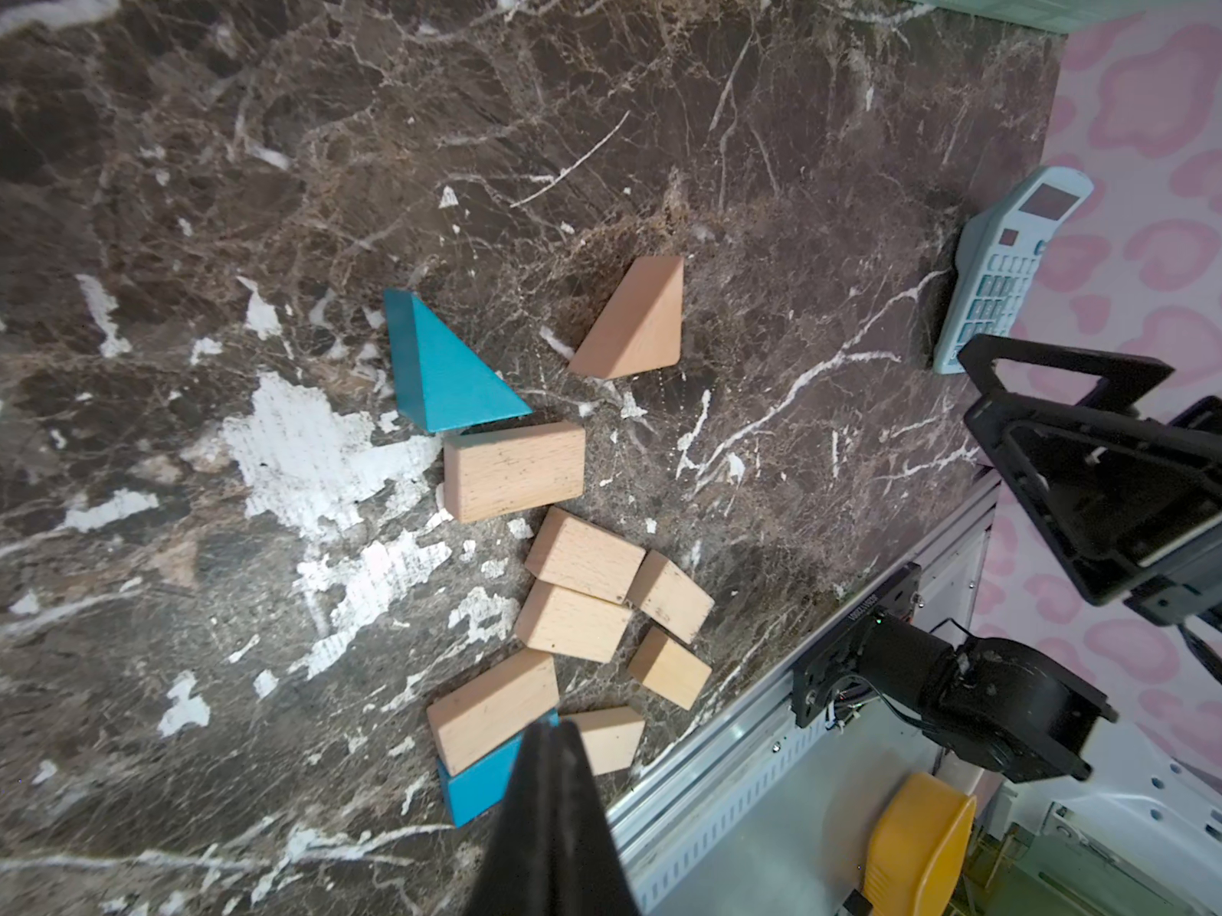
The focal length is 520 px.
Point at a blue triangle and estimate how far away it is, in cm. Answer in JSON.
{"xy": [450, 390], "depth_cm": 16.4}
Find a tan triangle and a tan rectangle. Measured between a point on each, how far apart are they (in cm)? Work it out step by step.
Tan triangle: at (633, 339), depth ≈ 20.3 cm
Tan rectangle: at (506, 697), depth ≈ 23.5 cm
Gap across the image ≈ 15.5 cm
Depth gap = 23.5 - 20.3 = 3.2 cm
Total distance = sqrt(gap across the image^2 + depth gap^2) = sqrt(15.5^2 + 3.2^2) = 15.8 cm
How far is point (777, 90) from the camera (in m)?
0.252
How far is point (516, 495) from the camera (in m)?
0.209
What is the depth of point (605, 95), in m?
0.201
